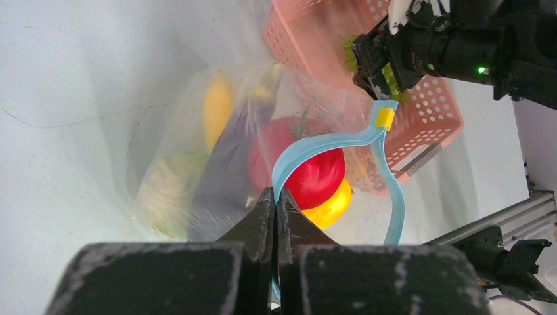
Where along the depth axis is the point at x=409, y=288, counting from the camera? The z-distance from the camera to the point at x=409, y=288 is 0.031 m.
what depth is the point at x=506, y=216 at The distance from the camera to the point at x=506, y=216 is 0.601 m.
Less than 0.79 m from the camera: is that where the point at x=192, y=86 is? Reply YES or NO. YES
